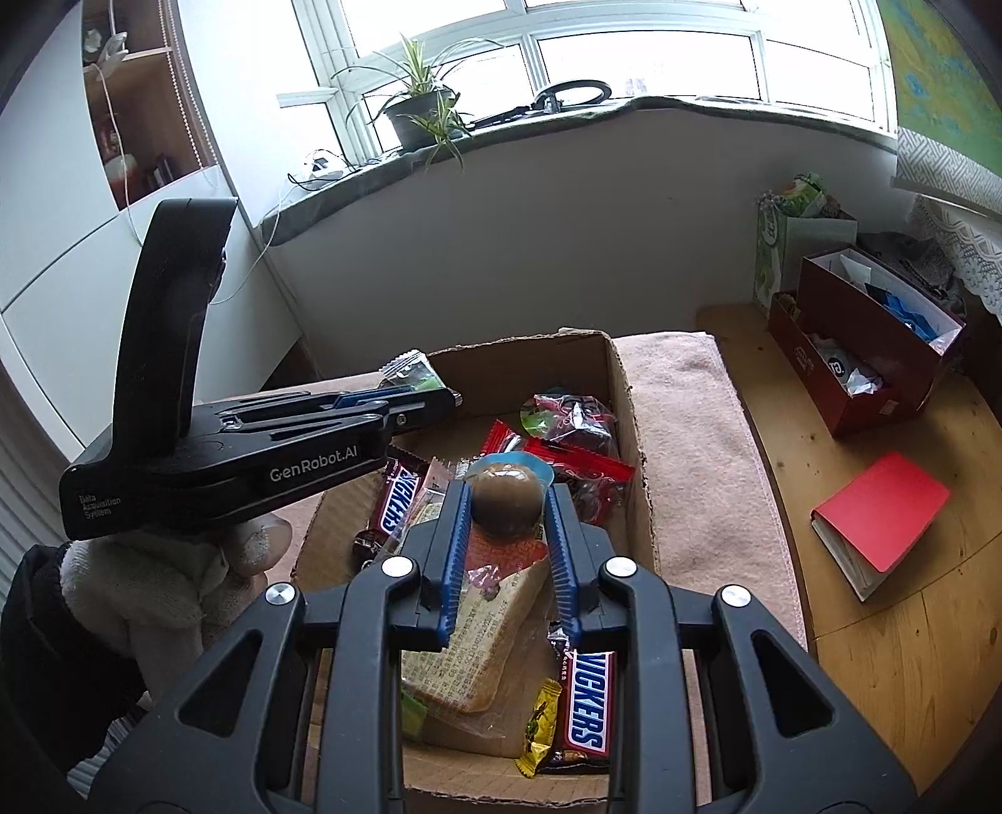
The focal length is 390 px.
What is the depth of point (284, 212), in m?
0.686
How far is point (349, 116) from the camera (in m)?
1.104
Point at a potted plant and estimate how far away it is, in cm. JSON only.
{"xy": [423, 94], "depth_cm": 56.6}
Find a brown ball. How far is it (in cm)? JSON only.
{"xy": [506, 493], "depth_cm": 12.1}
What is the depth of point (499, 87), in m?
1.067
